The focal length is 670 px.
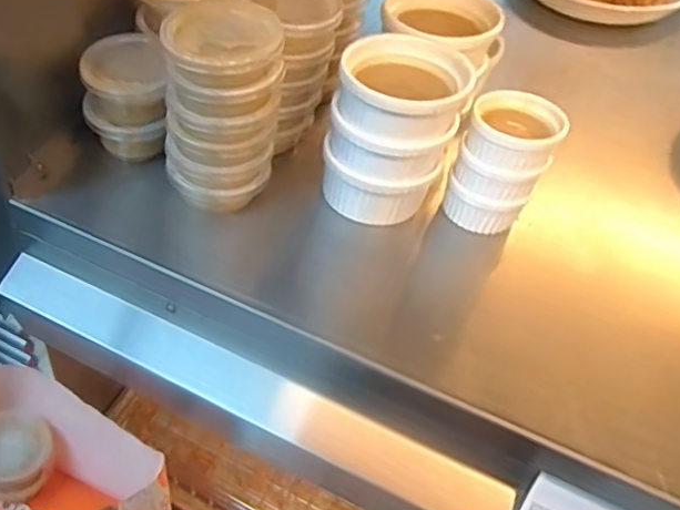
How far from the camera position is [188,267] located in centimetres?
52.3

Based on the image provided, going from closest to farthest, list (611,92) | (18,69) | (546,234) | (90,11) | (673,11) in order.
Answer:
1. (18,69)
2. (90,11)
3. (546,234)
4. (611,92)
5. (673,11)

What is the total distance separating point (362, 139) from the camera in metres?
0.46

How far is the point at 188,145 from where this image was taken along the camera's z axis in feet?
1.47

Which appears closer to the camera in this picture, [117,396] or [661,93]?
[661,93]

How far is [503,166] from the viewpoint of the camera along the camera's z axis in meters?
0.47

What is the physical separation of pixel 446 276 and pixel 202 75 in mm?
238

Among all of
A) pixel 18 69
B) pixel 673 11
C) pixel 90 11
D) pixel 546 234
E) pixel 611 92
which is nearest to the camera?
pixel 18 69

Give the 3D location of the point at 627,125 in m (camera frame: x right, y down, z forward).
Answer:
(0.231, -0.105, 0.639)

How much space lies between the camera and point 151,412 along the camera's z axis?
782mm

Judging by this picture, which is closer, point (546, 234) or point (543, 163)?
point (543, 163)

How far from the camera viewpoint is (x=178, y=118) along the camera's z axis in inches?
17.09

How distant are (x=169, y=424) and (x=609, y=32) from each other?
62.4cm

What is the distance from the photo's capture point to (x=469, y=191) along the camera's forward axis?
489 millimetres

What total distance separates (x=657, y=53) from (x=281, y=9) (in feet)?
1.38

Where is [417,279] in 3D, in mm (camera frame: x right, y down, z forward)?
(54, 20, 531)

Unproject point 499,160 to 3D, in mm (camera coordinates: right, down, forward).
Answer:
(98, -60, 472)

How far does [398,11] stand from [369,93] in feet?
0.35

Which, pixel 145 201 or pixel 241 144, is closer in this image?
pixel 241 144

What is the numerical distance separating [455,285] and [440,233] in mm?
42

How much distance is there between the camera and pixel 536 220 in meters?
0.53

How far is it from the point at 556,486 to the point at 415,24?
1.064 ft

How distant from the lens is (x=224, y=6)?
41.5 centimetres
